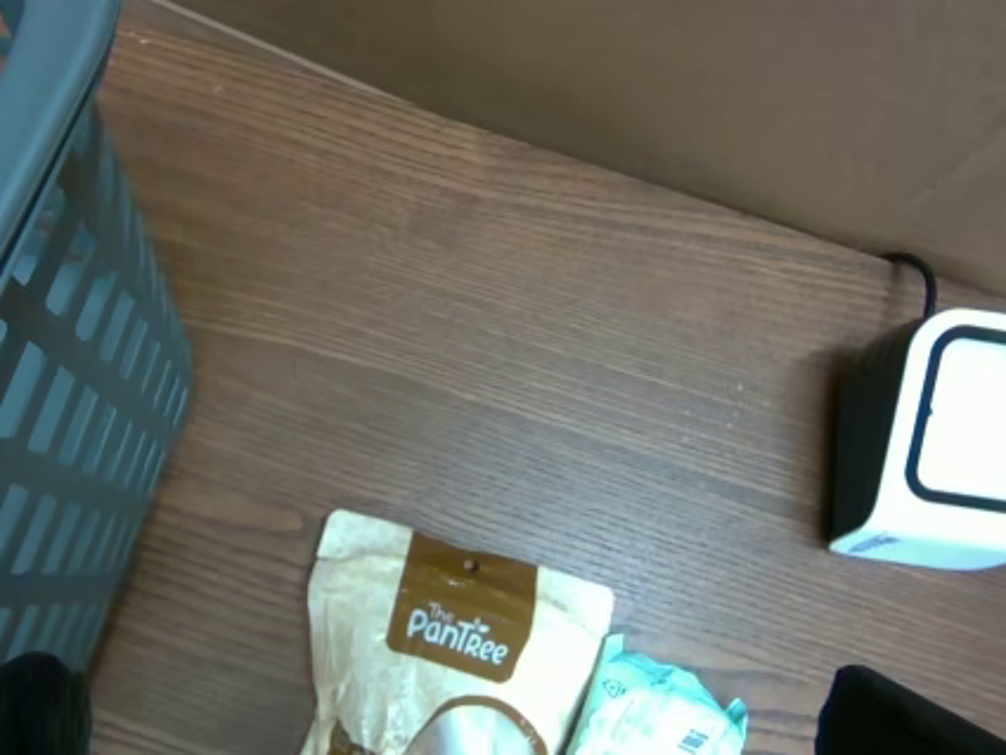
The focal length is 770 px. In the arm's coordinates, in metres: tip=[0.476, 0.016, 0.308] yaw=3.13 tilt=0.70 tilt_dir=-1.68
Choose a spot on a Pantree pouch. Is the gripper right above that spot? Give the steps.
Pantree pouch: pixel (446, 663)
Spot straight below the gripper: (392, 639)
Gap right in the image ≈ 0.025 m
Gap up in the image ≈ -0.011 m
Image right, in the arm's axes = (cos(yaw), sin(yaw)) = (cos(3.13), sin(3.13)) = (-1.000, 0.012)
Image up, in the arm's axes = (-sin(yaw), cos(yaw)) = (-0.012, -1.000)
Move = gap right · image right + gap up · image up = 0.025 · (-1.000, 0.012) + (-0.011) · (-0.012, -1.000) = (-0.025, 0.011) m
New position = tip + move = (0.476, 0.016) + (-0.025, 0.011) = (0.451, 0.027) m
Distance to move = √((-0.025)² + 0.011²) = 0.027 m
Lined up (within 0.02 m)? 0.027 ≥ 0.02, so no
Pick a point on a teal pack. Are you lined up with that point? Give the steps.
Teal pack: pixel (649, 746)
Spot straight below the gripper: (392, 639)
Gap right in the image ≈ 0.127 m
Gap up in the image ≈ -0.050 m
Image right, in the arm's axes = (cos(yaw), sin(yaw)) = (cos(3.13), sin(3.13)) = (-1.000, 0.012)
Image up, in the arm's axes = (-sin(yaw), cos(yaw)) = (-0.012, -1.000)
Move = gap right · image right + gap up · image up = 0.127 · (-1.000, 0.012) + (-0.050) · (-0.012, -1.000) = (-0.126, 0.052) m
New position = tip + move = (0.476, 0.016) + (-0.126, 0.052) = (0.350, 0.068) m
Distance to move = √((-0.126)² + 0.052²) = 0.136 m
Lined up (within 0.02 m)? 0.136 ≥ 0.02, so no
